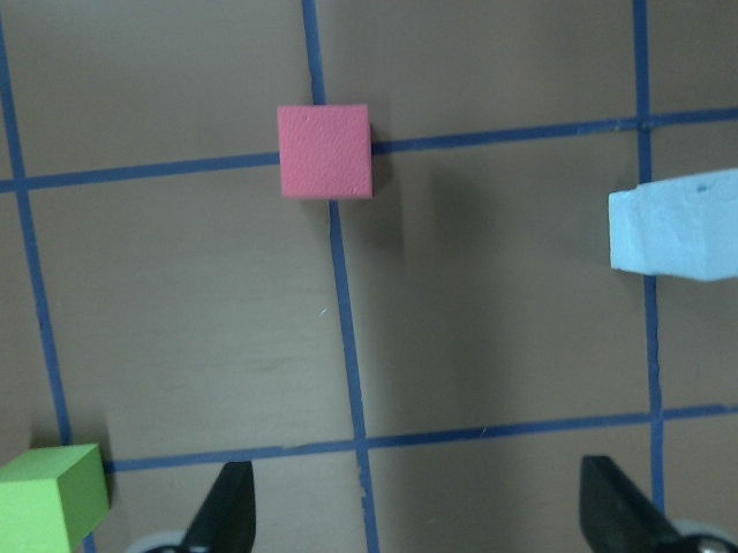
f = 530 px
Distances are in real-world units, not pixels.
Pixel (701, 422) lies at a distance from pixel (418, 35) of about 38.1 cm.
Pixel (125, 239) lies at a distance from pixel (271, 383) of about 16.2 cm.
Pixel (105, 289) lies at a distance from pixel (694, 195) of about 42.3 cm.
Relative to the camera, pixel (105, 289) sits at a depth of 42.6 cm.
